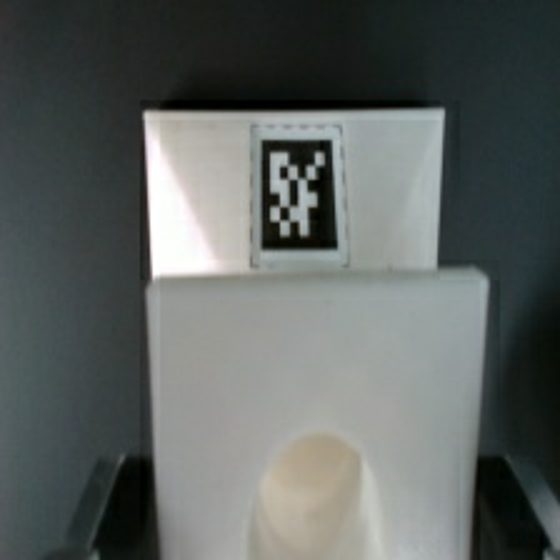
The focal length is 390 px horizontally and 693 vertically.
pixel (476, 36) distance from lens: 0.124 m
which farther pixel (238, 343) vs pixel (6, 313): pixel (6, 313)
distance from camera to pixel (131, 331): 0.130 m
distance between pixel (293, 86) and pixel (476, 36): 0.058 m
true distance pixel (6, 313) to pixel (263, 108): 0.090 m
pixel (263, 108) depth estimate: 0.123 m
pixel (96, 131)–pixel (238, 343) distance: 0.077 m
